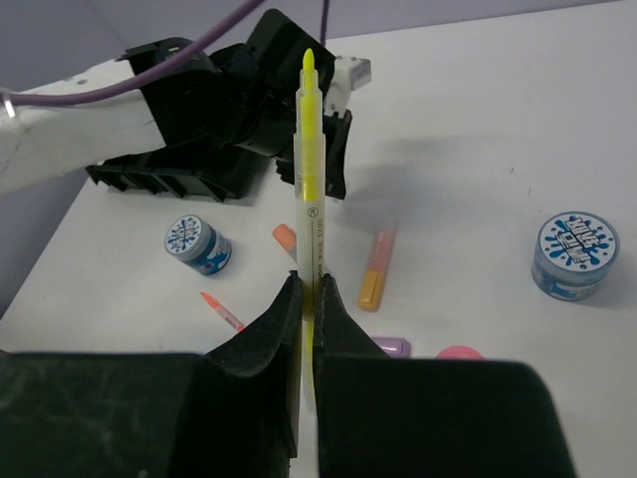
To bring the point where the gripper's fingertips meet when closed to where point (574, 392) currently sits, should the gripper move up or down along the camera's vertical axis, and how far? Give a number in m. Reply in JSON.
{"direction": "down", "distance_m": 0.124}

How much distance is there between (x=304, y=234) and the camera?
0.439ft

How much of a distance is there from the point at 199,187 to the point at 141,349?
254 millimetres

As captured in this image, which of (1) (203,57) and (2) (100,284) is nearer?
(1) (203,57)

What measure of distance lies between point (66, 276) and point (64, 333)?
114mm

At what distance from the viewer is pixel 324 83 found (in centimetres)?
36.2

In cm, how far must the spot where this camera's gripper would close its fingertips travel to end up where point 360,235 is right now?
36.9

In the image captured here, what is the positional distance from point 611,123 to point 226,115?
0.449m

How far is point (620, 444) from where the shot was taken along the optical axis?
0.327 metres

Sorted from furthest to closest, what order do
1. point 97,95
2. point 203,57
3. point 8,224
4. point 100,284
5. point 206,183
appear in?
point 8,224, point 100,284, point 206,183, point 203,57, point 97,95

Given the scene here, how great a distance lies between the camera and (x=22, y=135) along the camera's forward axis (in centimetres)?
26.9

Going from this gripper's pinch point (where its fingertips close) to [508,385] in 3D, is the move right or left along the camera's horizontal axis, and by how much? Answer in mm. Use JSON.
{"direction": "right", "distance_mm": 21}

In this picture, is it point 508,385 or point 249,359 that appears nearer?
point 508,385

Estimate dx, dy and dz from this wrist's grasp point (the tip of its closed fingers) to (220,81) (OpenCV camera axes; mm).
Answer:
(-77, -139, 152)

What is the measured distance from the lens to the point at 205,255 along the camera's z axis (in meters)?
0.538

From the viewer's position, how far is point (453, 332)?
1.366 feet

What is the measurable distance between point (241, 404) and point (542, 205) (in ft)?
1.569

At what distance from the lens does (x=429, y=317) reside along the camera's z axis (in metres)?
0.433

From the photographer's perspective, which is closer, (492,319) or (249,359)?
(249,359)

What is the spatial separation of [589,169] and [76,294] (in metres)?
0.783

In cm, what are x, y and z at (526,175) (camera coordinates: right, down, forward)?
(24.1, -7.3, 47.1)

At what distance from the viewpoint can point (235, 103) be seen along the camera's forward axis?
31.6cm

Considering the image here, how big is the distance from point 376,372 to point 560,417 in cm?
40.8

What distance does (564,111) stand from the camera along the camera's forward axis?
494 millimetres

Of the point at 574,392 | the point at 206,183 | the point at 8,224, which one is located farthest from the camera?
the point at 8,224

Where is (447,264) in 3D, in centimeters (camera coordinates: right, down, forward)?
(14.0, 3.3, 45.4)

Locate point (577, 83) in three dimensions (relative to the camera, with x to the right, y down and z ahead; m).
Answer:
(0.329, -0.201, 0.506)
